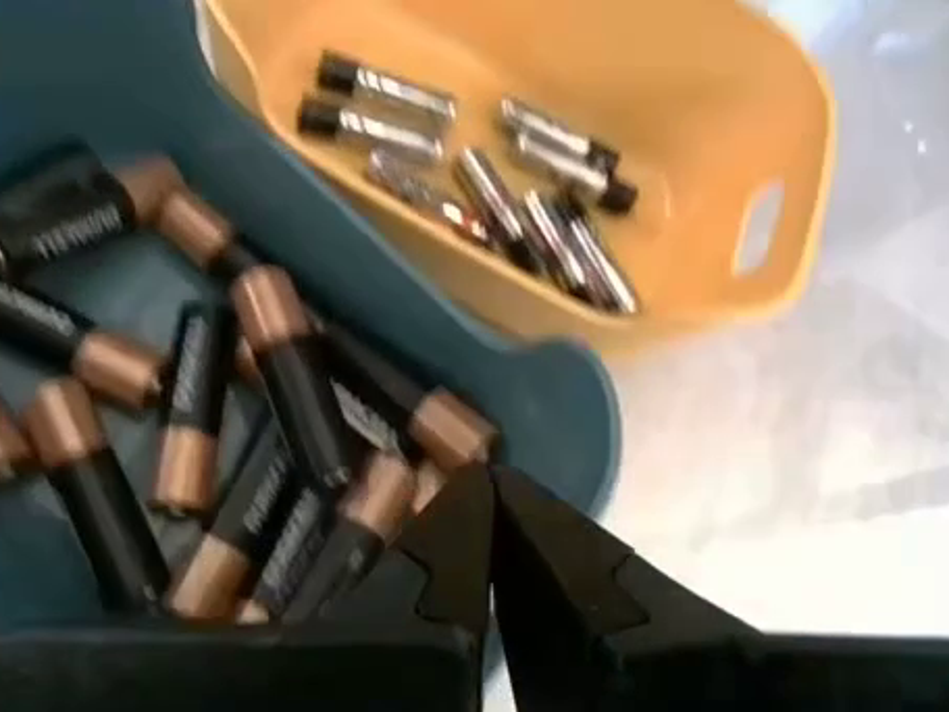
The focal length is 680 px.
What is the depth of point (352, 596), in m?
0.07
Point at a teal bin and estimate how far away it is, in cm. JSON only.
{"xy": [30, 73], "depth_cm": 14.8}
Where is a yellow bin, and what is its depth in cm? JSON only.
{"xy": [689, 84], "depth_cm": 20.8}
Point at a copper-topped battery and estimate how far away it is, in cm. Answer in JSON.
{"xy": [61, 205], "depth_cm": 15.6}
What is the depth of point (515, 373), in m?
0.15
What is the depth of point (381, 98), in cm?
20.6
